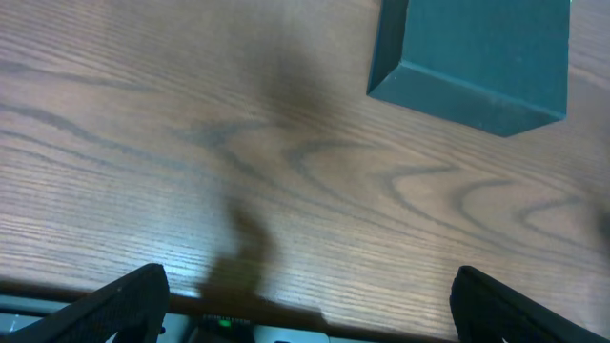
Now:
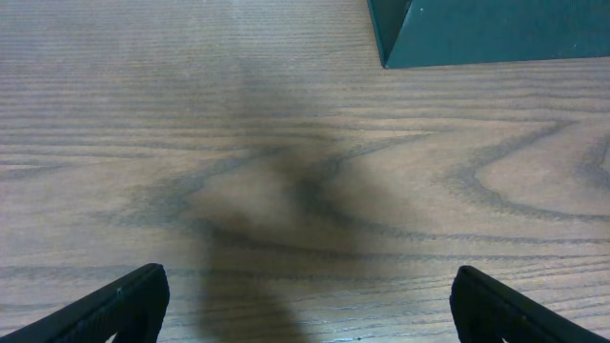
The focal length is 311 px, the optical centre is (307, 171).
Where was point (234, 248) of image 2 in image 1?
[244, 174]
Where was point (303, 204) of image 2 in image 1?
[290, 162]
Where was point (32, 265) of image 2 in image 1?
[125, 145]
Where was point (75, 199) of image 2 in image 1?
[156, 114]
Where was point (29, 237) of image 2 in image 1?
[125, 128]
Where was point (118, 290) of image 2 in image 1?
on the gripper
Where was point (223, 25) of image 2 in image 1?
[276, 26]
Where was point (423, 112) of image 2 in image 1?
[378, 132]
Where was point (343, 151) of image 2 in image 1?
[323, 139]
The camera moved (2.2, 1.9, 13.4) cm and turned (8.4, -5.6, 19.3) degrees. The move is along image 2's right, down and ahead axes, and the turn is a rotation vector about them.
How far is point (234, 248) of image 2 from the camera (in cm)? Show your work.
Same point in image 1: (244, 174)
Lens distortion: small
Without the rotation = (244, 174) rotated by (-8.4, 5.6, -19.3) degrees = (286, 235)
Parallax in x = 286 - 234 = 52 px
Pixels from centre = 286 - 307 = -21 px
Depth = (focal length · move right - pixels from centre · move ahead) / parallax = (311 · 2.2 - (-21) · 13.4) / 52 = (684.2 - (-281.4)) / 52 = 965.6 / 52 = 18.6 cm
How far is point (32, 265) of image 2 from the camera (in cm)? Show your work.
Same point in image 1: (125, 145)
Lens distortion: small
Without the rotation = (125, 145) rotated by (-8.4, 5.6, -19.3) degrees = (170, 244)
Parallax in x = 170 - 32 = 138 px
Pixels from centre = 170 - 307 = -137 px
Depth = (focal length · move right - pixels from centre · move ahead) / parallax = (311 · 2.2 - (-137) · 13.4) / 138 = (684.2 - (-1835.8)) / 138 = 2520 / 138 = 18.3 cm
